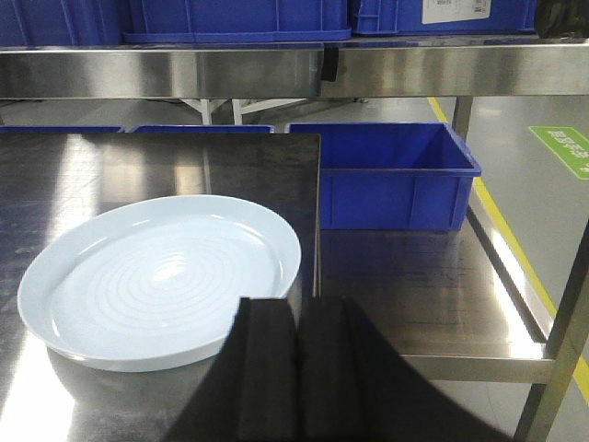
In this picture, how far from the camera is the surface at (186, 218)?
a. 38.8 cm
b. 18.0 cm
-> a.
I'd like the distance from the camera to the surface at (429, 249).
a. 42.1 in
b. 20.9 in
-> a.
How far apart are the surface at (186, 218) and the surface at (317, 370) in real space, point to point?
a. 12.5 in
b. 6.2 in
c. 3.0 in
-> a.
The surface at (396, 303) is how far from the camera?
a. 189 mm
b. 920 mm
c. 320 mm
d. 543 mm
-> b.
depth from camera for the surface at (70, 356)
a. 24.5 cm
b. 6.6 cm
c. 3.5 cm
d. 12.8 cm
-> a.
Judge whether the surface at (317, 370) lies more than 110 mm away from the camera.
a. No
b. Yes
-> a.
